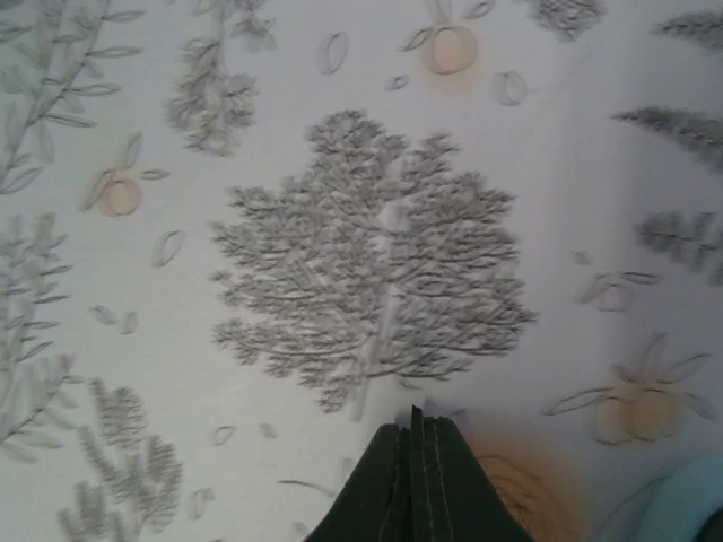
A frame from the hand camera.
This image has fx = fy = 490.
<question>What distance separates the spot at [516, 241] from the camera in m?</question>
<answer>0.090</answer>
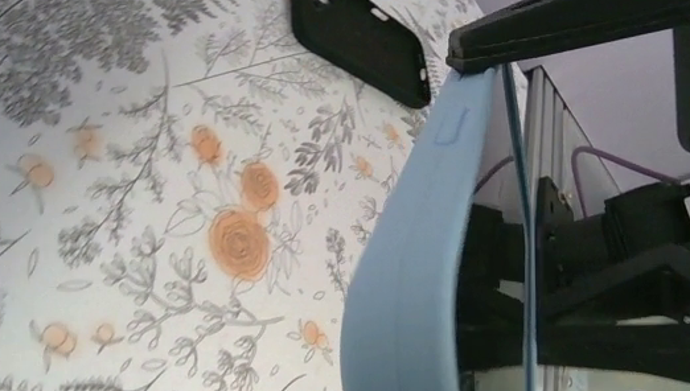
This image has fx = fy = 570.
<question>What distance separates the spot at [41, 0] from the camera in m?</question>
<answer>0.259</answer>
